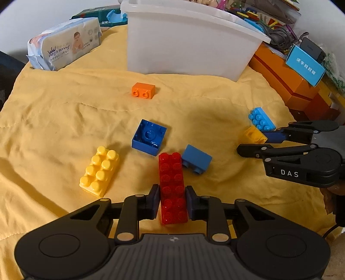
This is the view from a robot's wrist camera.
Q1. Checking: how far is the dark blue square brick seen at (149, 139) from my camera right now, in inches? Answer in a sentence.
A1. The distance from the camera to the dark blue square brick seen at (149, 139) is 6.9 in.

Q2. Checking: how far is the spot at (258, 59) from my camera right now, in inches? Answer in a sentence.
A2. The distance from the camera to the spot at (258, 59) is 14.5 in.

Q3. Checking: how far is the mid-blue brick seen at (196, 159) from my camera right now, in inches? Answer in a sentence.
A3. The distance from the camera to the mid-blue brick seen at (196, 159) is 6.7 in.

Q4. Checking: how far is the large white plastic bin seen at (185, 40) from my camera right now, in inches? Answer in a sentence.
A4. The distance from the camera to the large white plastic bin seen at (185, 40) is 8.3 in.

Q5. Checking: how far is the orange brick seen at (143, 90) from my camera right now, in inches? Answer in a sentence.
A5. The distance from the camera to the orange brick seen at (143, 90) is 8.6 in.

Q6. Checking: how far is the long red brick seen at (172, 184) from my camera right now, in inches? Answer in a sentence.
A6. The distance from the camera to the long red brick seen at (172, 184) is 5.6 in.

